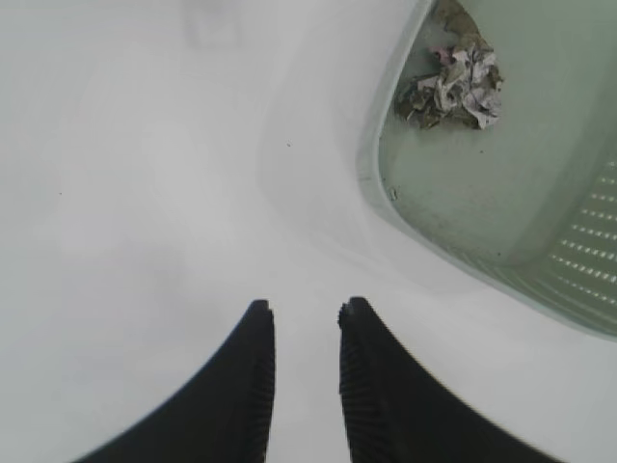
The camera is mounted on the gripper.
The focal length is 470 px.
In three-dimensional space, how far apart are pixel (98, 439) and pixel (40, 54) in cm? Just the number.
20.2

Is it more than 20 centimeters from the camera to pixel (93, 381)? (Y/N)
Y

Can you estimate how far pixel (93, 381) is from pixel (468, 380) in cm? Just the number.
20.4

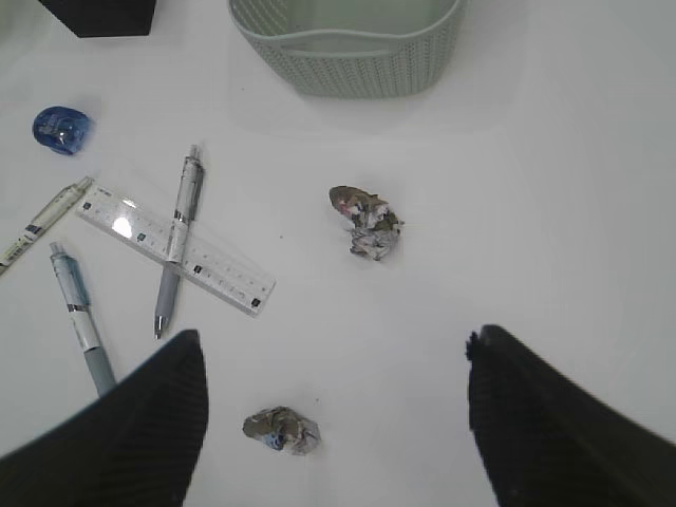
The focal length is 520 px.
In three-dimensional space, how far apart are pixel (632, 62) and pixel (466, 88) in cm? Just the number.
11.1

Is it more than 50 centimeters from the camera to pixel (626, 32)? (Y/N)
N

Can you estimate how far pixel (617, 417) is from pixel (626, 32) in cm? Just the number.
36.8

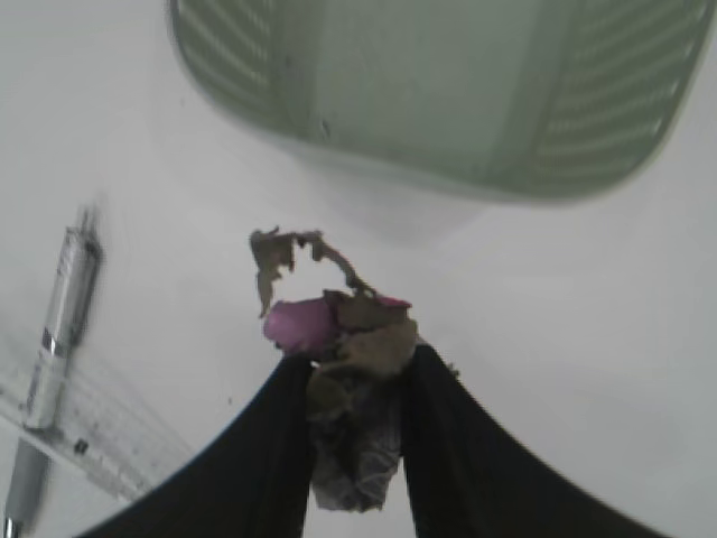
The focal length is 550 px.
In three-dimensional space, how far apart are pixel (677, 79) and pixel (188, 192) in cm? Just the number.
19.4

Is it more than 40 centimeters from the camera to pixel (425, 48)? (Y/N)
N

Can you estimate how far pixel (425, 48) is from pixel (598, 214) in cm? Just the number.
10.7

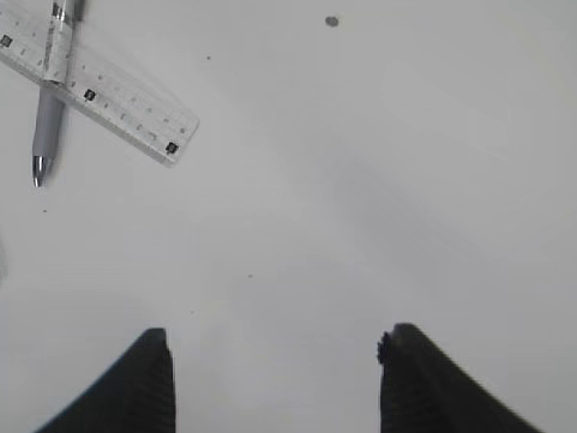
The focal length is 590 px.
In three-dimensional space, how far apart are pixel (180, 139) and pixel (246, 233) in cm? Just the number.
6.1

Is it more than 20 centimeters from the camera to pixel (190, 319)? (Y/N)
Y

Can you estimate how far pixel (398, 138) is from pixel (324, 401) in cm? Just the number.
14.2

